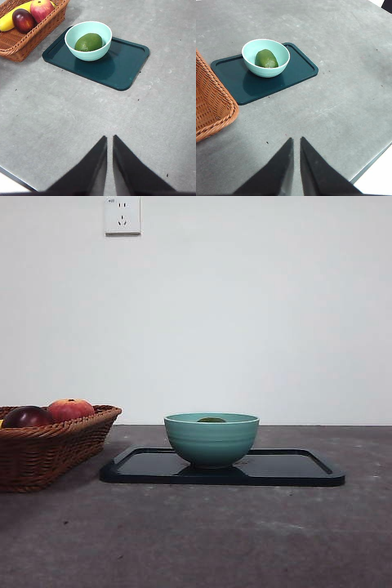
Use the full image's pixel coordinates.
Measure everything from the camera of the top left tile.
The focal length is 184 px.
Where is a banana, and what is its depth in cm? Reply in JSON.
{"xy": [8, 19], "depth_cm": 54.6}
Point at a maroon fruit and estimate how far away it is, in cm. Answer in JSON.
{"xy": [22, 19], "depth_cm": 52.3}
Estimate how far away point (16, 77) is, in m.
0.481
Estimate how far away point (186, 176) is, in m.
0.327
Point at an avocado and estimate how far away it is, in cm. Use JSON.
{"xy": [89, 42], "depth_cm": 45.5}
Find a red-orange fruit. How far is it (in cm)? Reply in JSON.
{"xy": [41, 9], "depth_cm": 53.0}
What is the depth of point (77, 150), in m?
0.364
